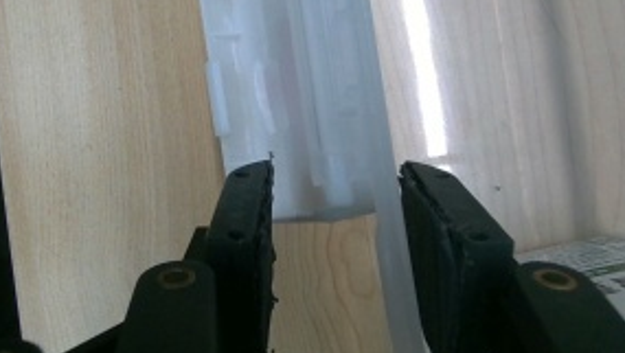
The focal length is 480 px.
Question: If you stretched a string from the surface at x=551, y=194 straight to the surface at x=406, y=152, how long would it be? Answer in centimetres. Leave out the unit.
Answer: 5.4

Question: Find the distance between the surface at x=308, y=314 and the surface at x=73, y=167. Answer in centimetres. Leave out the unit.
Answer: 10.4

Question: Is the surface at x=406, y=152 more in the foreground than the surface at x=341, y=71?
Answer: no

Question: Is the surface at x=73, y=167 nearer the camera than the surface at x=325, y=9 is?
Answer: no

